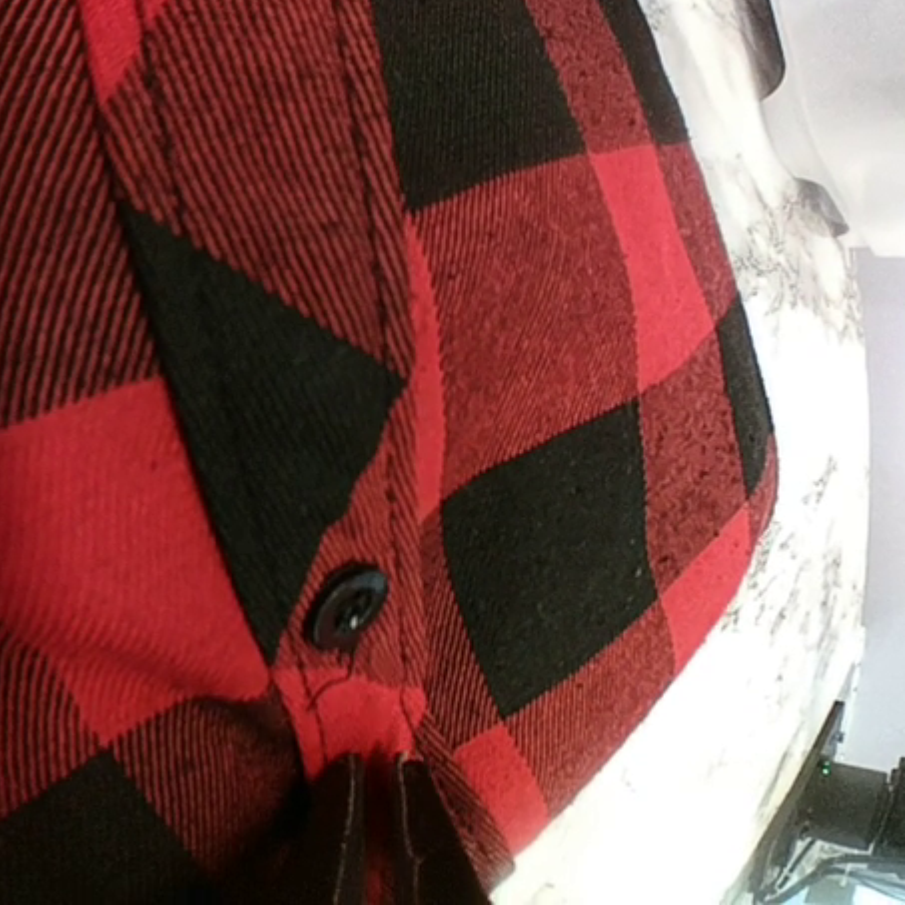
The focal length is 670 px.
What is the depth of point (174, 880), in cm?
6.9
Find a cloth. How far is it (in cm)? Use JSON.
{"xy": [174, 286], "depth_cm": 5.8}
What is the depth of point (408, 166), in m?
0.08
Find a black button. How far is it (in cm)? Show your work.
Location: (348, 606)
Opposite edges: (328, 647), (367, 568)
Apparent span = sqrt((367 - 328)**2 + (647 - 568)**2) = 88 px
True span ~ 1.1 cm
Distance = focal length * true span / apparent span = 670 * 1.1 / 88 = 8.4 cm
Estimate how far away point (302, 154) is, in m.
0.07
